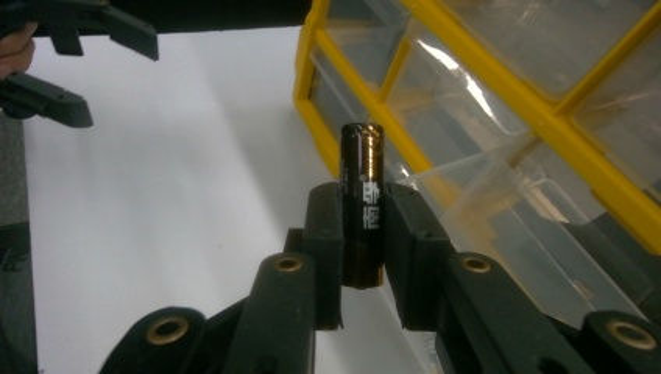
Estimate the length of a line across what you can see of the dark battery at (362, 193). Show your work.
Physical span ≈ 4.9 cm
Edge pixels: (361, 123), (364, 287)
Span in pixels = √((364 - 361)² + (287 - 123)²) = 164 px
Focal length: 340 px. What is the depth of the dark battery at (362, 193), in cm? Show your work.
Distance = focal length · physical span / span in pixels = 340 · 4.9 / 164 = 10.2 cm
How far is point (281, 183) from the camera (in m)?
0.377
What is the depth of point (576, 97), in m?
0.168
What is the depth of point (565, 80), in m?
0.174
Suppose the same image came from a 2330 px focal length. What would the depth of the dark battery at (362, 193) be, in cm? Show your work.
Distance = focal length · physical span / span in pixels = 2330 · 4.9 / 164 = 69.6 cm
